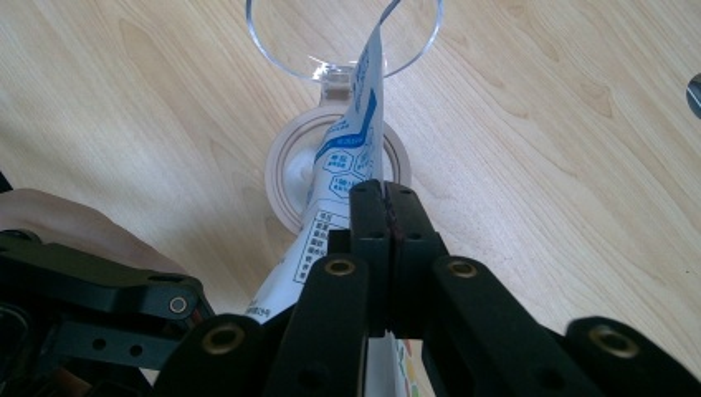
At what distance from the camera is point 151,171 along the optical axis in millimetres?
275

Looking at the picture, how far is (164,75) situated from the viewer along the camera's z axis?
28.5 cm

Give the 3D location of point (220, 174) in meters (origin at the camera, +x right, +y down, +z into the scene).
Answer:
(-0.100, -0.020, 0.278)

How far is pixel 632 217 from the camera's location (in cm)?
29.7

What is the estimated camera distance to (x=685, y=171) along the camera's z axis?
12.02 inches

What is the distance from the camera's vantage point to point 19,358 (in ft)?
0.311

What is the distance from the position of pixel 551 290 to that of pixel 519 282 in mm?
27

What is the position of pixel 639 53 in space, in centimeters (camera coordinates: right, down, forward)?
(25.7, -12.9, 31.5)

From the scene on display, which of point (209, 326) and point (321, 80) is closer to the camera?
point (209, 326)

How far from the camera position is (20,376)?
96 mm

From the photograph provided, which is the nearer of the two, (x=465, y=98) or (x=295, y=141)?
(x=295, y=141)

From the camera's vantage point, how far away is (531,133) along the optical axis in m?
0.300

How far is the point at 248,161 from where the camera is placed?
281 millimetres

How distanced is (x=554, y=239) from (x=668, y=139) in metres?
0.139

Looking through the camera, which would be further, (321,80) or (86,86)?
(86,86)

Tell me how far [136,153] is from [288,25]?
0.521ft

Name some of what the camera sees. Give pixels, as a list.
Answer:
- clear round container (344, 50)

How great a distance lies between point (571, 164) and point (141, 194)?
1.138ft
